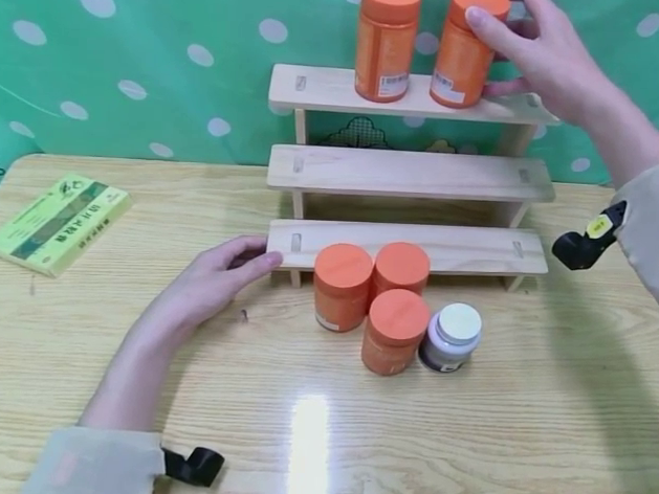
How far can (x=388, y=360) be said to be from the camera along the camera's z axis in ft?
1.439

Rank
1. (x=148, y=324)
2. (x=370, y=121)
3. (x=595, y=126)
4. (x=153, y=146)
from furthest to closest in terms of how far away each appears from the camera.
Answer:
(x=153, y=146) > (x=370, y=121) > (x=148, y=324) > (x=595, y=126)

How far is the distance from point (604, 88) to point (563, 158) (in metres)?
0.276

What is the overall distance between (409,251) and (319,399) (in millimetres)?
177

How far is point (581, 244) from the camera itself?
1.105ft

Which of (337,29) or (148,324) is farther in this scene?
(337,29)

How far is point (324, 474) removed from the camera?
427 millimetres

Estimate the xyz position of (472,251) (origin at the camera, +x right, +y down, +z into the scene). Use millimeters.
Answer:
(153, 6, 507)

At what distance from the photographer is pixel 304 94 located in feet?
1.592

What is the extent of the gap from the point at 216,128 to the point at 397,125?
0.712 ft

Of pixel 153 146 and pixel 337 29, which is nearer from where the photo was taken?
pixel 337 29

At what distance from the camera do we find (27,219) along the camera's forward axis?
567 millimetres

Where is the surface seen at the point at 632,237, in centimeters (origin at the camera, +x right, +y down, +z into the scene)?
(20.3, -0.7, 30.4)

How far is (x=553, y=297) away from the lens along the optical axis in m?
0.536

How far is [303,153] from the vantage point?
0.511 metres

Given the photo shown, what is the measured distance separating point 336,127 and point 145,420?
39.1 centimetres

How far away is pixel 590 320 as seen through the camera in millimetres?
517

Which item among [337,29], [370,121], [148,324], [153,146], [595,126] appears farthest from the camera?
[153,146]

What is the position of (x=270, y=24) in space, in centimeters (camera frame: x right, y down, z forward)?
(-5.4, -23.3, 47.2)

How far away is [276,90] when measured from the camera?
488 mm

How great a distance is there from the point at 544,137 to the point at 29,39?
56.1cm

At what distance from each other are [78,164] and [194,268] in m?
0.294
